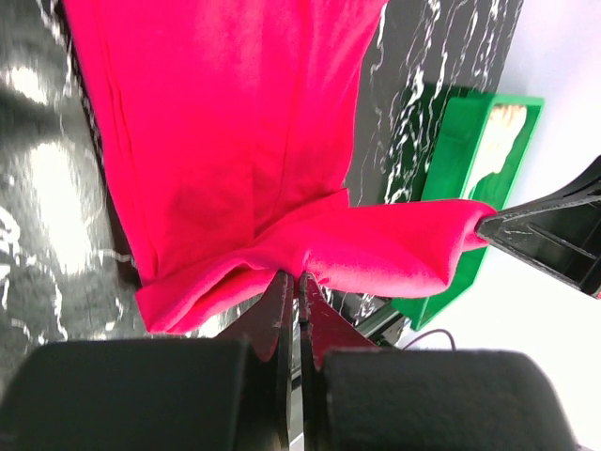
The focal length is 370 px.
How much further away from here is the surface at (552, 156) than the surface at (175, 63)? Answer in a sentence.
The surface at (552, 156) is farther from the camera than the surface at (175, 63) by 16.1 inches.
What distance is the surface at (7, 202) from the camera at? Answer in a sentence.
Looking through the camera, the surface at (7, 202) is about 7.5 inches away.
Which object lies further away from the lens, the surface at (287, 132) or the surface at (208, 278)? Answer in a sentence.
Looking at the surface at (287, 132) and the surface at (208, 278), the one further back is the surface at (287, 132).
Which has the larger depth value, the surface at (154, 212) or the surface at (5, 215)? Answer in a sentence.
Of the surface at (154, 212) and the surface at (5, 215), the one sitting further away is the surface at (154, 212).
